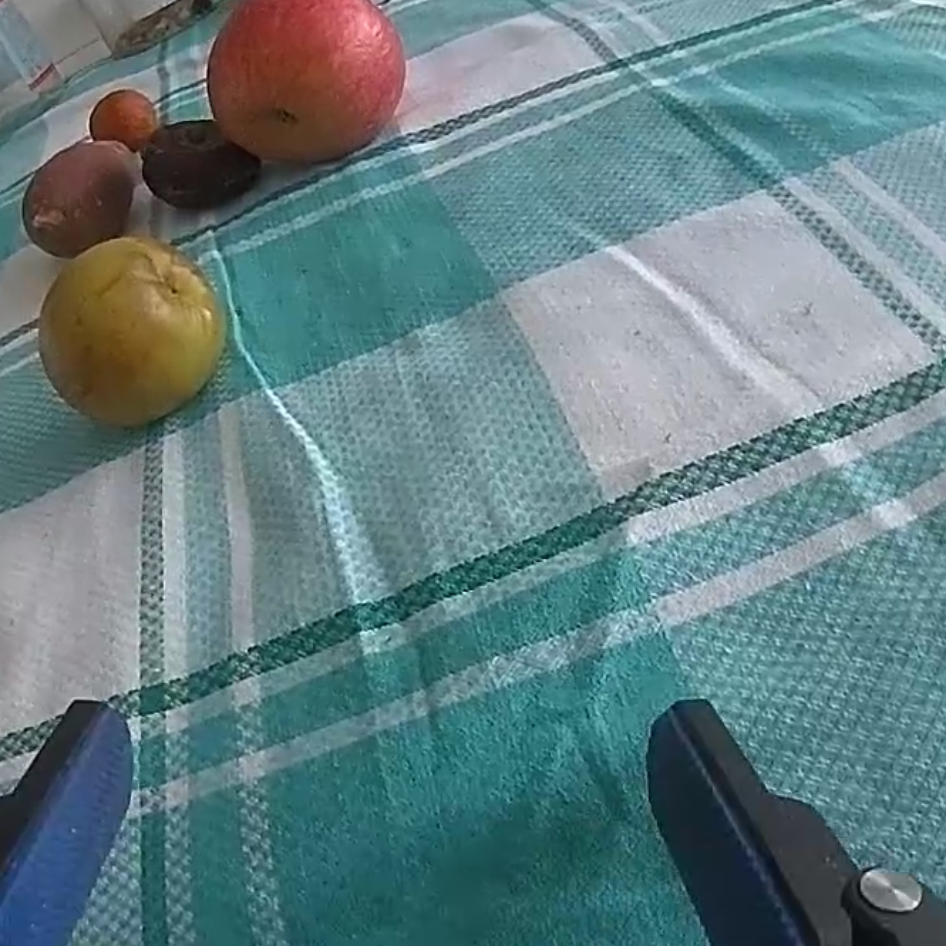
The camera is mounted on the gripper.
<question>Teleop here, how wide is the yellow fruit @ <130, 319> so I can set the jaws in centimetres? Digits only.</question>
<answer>4.7</answer>
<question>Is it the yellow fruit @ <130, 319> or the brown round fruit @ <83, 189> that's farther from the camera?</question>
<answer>brown round fruit</answer>
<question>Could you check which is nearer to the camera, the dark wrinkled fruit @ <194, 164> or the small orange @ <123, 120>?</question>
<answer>dark wrinkled fruit</answer>
